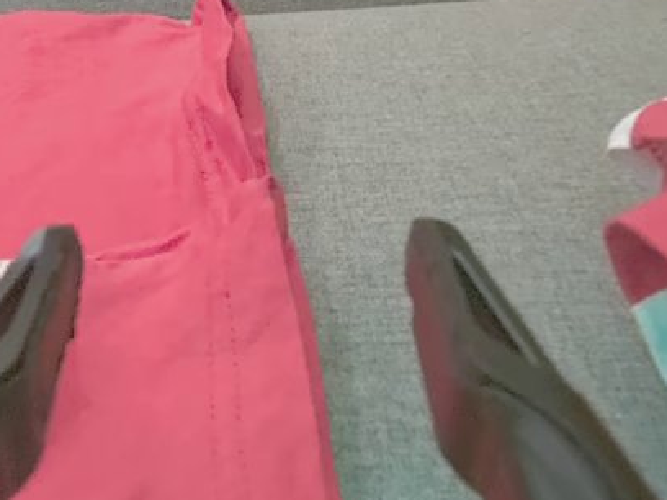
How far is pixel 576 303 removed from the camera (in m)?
0.173

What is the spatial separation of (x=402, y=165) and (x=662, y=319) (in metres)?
0.078

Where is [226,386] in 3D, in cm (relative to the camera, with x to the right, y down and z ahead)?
(-2.0, 2.5, 14.8)

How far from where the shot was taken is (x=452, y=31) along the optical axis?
0.904 ft

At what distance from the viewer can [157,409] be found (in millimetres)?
146

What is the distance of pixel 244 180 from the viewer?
0.608 ft

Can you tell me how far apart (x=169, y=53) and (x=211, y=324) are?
123mm

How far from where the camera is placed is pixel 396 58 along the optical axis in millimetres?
256

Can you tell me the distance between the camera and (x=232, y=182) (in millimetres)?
185

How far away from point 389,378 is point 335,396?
1.1cm

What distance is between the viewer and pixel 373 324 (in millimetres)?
167

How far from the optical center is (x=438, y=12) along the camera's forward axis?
299mm

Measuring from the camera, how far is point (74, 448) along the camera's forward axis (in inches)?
5.53

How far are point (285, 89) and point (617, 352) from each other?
120 mm

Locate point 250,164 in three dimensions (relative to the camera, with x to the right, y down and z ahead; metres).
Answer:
(-0.020, -0.020, 0.189)

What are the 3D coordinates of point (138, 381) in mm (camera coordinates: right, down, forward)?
(-37, 25, 150)
